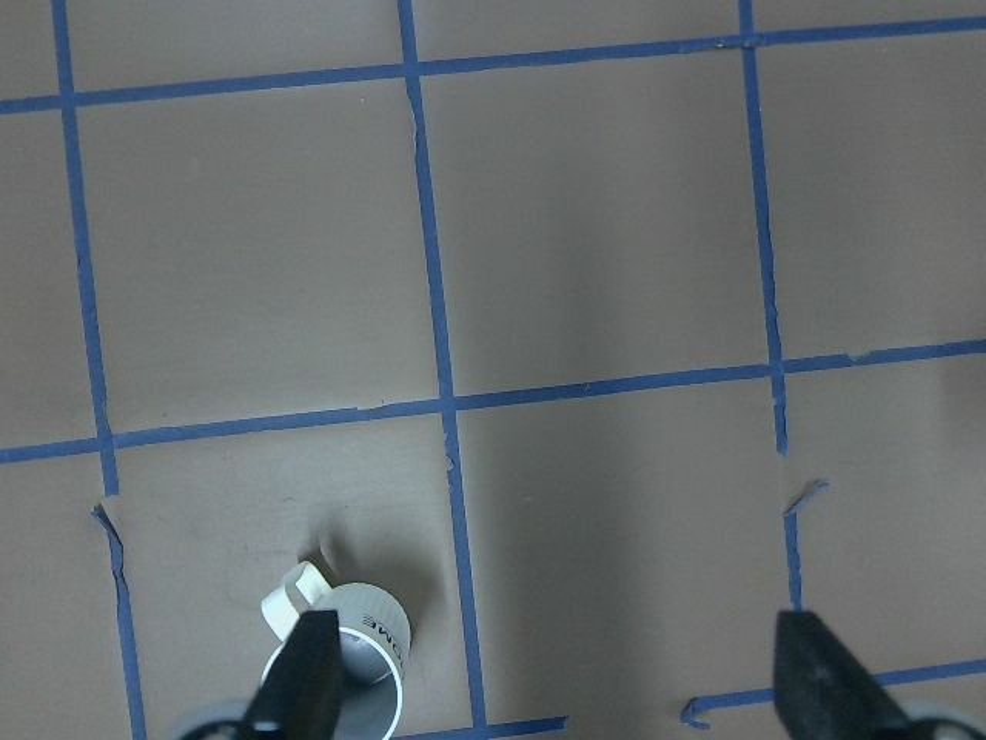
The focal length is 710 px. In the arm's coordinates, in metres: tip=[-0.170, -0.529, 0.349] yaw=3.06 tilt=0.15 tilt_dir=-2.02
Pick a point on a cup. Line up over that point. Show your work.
Cup: pixel (375, 628)
Going straight down, the gripper lands at: (493, 467)
Error right in the image ≈ -0.077 m
Error up in the image ≈ -0.091 m
Image right, in the arm's axes = (cos(yaw), sin(yaw)) = (cos(3.06), sin(3.06)) = (-0.997, 0.082)
Image up, in the arm's axes = (-sin(yaw), cos(yaw)) = (-0.082, -0.997)
Move = error right * image right + error up * image up = -0.077 * (-0.997, 0.082) + (-0.091) * (-0.082, -0.997) = (0.084, 0.084) m
Target = tip + move = (-0.170, -0.529) + (0.084, 0.084) = (-0.086, -0.445) m
Length of the move = sqrt(0.084^2 + 0.084^2) = 0.119 m
Lined up before the move (within 0.02 m)? 0.119 >= 0.02, so no
